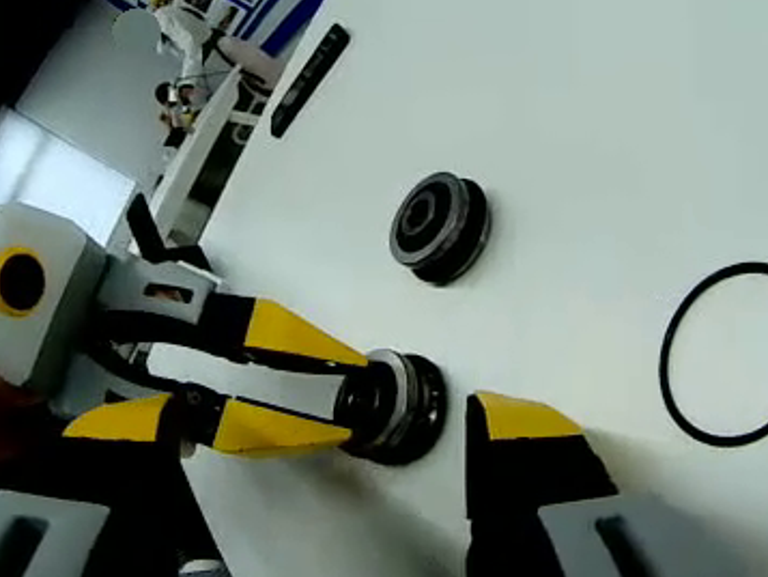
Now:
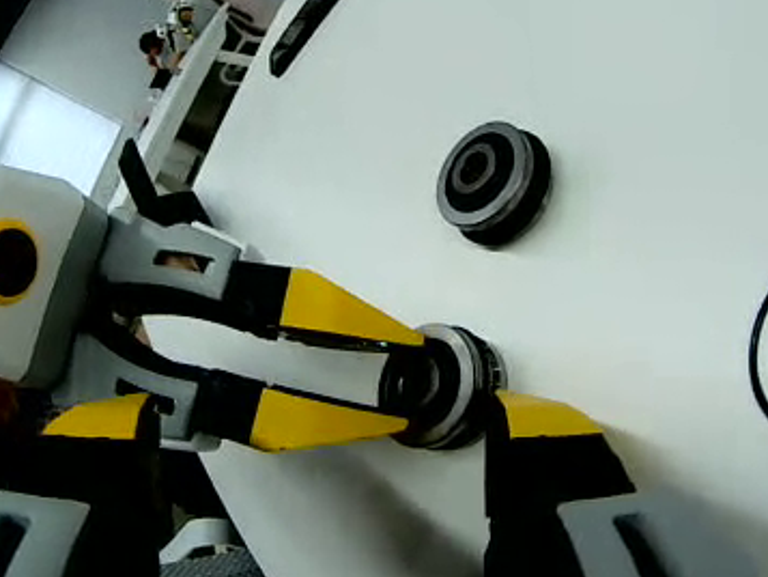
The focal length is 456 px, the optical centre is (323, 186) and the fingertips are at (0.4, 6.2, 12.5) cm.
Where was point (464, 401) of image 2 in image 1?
[398, 416]
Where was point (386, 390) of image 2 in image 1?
[339, 406]
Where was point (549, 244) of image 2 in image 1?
[483, 278]
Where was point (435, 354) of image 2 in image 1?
[378, 374]
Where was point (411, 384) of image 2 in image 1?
[360, 400]
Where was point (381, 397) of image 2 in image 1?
[336, 412]
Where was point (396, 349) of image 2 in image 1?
[347, 370]
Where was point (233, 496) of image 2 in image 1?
[211, 506]
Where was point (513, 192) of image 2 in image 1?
[448, 232]
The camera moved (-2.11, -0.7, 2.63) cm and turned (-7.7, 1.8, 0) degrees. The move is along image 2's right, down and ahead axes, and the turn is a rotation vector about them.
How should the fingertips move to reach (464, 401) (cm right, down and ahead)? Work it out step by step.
Same point in image 1: (398, 416)
Lens distortion: too large to triangulate
Depth by eye ≈ 11.7 cm
Right of the camera ≈ 4.1 cm
Down from the camera ≈ 6.2 cm
From the fingertips = (right, down, depth) − fingertips = (4.1, 6.2, 11.7) − (0.4, 6.2, 12.5) = (3.7, 0.0, -0.8) cm
Between the fingers? maybe
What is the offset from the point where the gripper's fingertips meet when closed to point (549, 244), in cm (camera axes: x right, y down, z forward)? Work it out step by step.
Same point in image 1: (483, 278)
Lens distortion: too large to triangulate
Depth by eye ≈ 13.7 cm
Right of the camera ≈ 7.5 cm
Down from the camera ≈ 1.9 cm
From the fingertips = (right, down, depth) − fingertips = (7.5, 1.9, 13.7) − (0.4, 6.2, 12.5) = (7.1, -4.3, 1.2) cm
Between the fingers? no
